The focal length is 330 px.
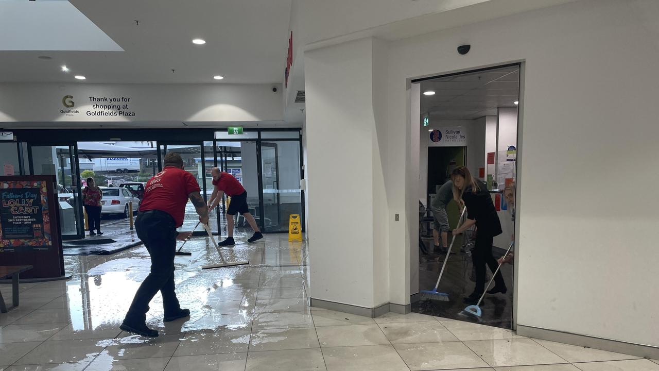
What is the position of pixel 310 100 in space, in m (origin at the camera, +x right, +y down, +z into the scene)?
(-0.20, -0.88, 3.44)

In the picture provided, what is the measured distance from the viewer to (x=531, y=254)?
9.21 feet

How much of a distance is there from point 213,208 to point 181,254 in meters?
0.99

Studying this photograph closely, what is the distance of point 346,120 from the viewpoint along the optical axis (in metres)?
3.26

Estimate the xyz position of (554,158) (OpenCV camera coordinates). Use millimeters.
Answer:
(1821, -219, 2682)

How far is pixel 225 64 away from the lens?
18.0 ft

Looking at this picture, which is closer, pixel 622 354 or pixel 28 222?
pixel 622 354

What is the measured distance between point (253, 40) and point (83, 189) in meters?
6.51

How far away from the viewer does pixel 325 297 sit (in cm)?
352

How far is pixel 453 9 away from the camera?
8.59 feet

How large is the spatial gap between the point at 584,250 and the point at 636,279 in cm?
37

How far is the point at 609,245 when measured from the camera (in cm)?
254

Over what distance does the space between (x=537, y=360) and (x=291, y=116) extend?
5520 millimetres

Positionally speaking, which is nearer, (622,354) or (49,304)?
(622,354)

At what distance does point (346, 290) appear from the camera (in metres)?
3.40

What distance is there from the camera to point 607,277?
101 inches

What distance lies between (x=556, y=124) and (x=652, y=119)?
1.89ft

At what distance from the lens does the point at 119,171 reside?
38.6 feet

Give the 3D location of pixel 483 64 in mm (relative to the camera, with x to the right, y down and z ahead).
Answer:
(1345, -1058, 2887)

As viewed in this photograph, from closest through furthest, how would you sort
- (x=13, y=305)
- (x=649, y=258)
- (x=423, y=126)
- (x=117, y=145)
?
(x=649, y=258) < (x=13, y=305) < (x=423, y=126) < (x=117, y=145)

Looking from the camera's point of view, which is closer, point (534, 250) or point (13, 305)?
point (534, 250)

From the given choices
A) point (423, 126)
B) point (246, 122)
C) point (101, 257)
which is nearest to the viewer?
point (101, 257)

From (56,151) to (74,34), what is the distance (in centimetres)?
379
